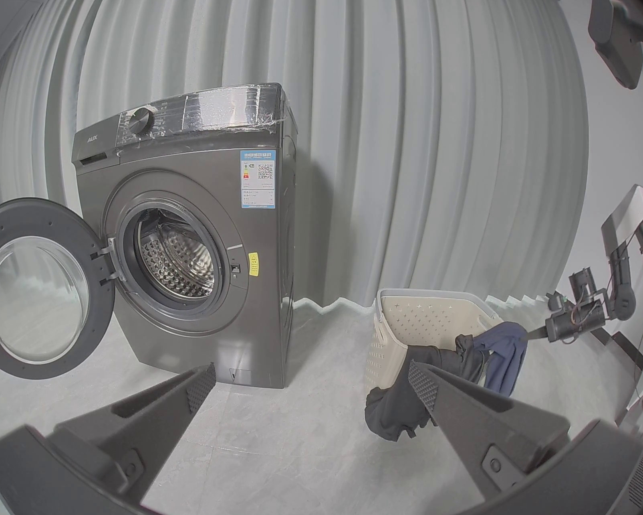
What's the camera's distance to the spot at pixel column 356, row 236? 40.2 in
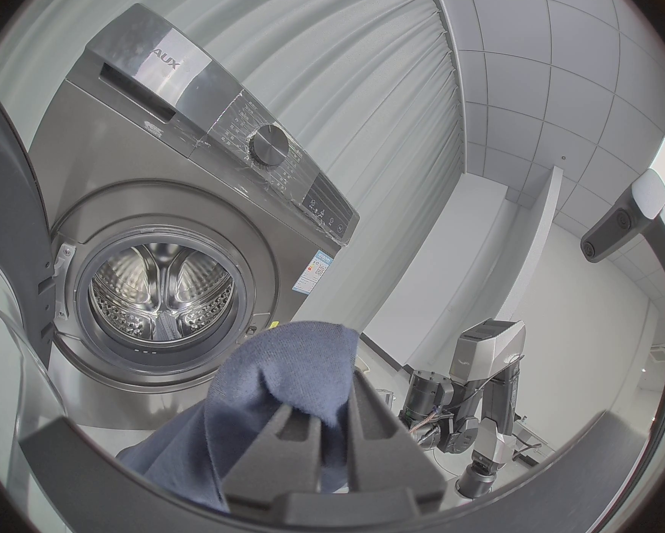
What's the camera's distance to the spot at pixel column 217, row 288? 24.8 in
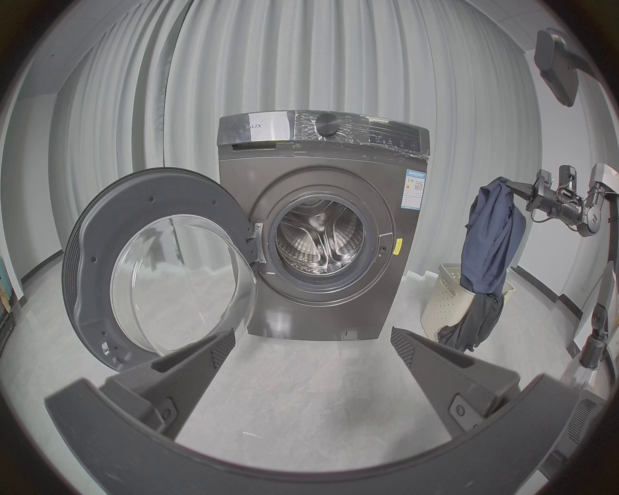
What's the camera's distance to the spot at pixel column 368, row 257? 20.1 in
